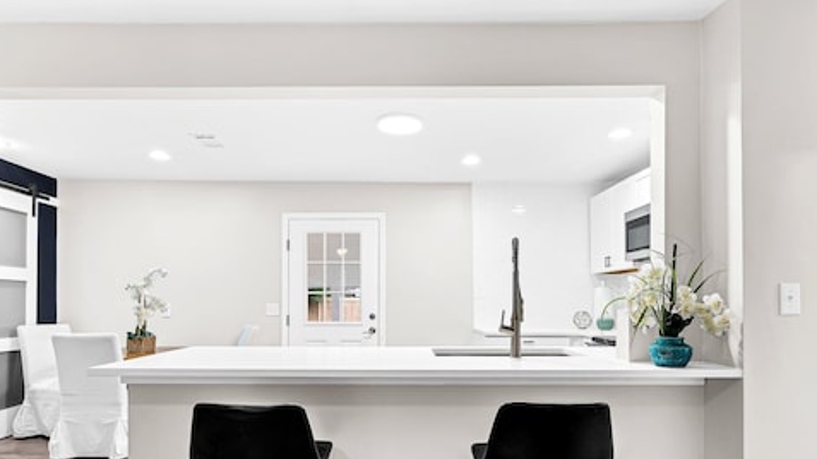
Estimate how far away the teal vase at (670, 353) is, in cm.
241.2
